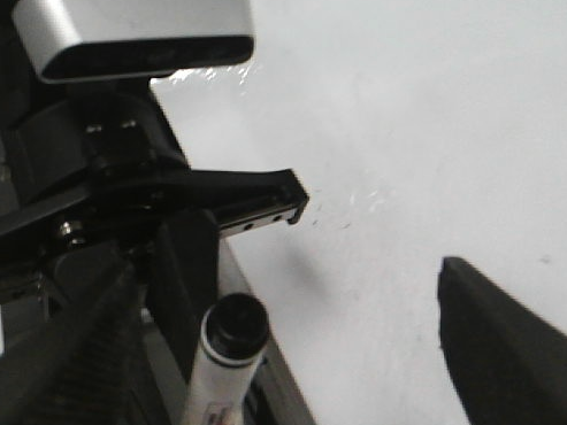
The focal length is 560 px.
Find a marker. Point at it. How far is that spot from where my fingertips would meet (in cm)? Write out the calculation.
Where the fingertips would meet: at (293, 298), depth ≈ 11.7 cm
Marker: at (235, 329), depth ≈ 12.4 cm
Forward = object depth - fingertip depth = 12.4 - 11.7 = 0.7 cm
Right of the fingertips ≈ -1.3 cm
Down from the fingertips ≈ 0.9 cm
Total distance = √(forward² + right² + down²) = √(0.7² + (-1.3)² + 0.9²) = 1.7 cm
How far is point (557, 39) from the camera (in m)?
0.31
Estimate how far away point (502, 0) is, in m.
0.35
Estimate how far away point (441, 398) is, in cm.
27.5
